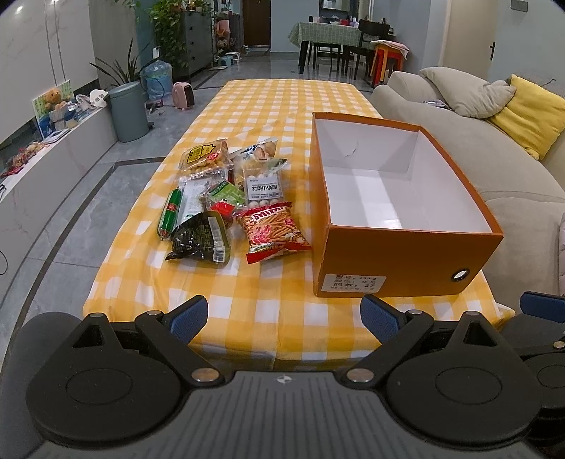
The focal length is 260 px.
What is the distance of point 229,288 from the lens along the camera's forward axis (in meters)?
0.31

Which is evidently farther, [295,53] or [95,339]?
[295,53]

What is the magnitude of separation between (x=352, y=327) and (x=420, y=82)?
129.3cm

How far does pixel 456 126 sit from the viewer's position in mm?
777

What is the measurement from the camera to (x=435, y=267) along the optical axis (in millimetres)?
255

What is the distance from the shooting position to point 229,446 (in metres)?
0.04

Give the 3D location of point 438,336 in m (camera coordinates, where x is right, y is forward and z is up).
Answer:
(0.057, 0.079, -0.037)

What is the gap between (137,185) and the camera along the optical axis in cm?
114.5

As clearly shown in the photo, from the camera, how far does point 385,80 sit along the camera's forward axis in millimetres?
2515

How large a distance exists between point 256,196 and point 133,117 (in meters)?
1.61

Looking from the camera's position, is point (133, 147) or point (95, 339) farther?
point (133, 147)

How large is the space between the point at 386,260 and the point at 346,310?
0.08 metres

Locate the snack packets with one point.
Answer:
[226, 198]

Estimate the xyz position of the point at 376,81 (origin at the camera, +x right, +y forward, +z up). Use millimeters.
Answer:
(1051, 2495, 1740)

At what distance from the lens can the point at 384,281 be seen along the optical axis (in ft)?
0.90

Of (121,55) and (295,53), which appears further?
(295,53)

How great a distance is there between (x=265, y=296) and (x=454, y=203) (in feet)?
0.98

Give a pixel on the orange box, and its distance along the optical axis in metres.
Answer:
[406, 254], 0.241 metres

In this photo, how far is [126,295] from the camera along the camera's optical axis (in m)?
0.28
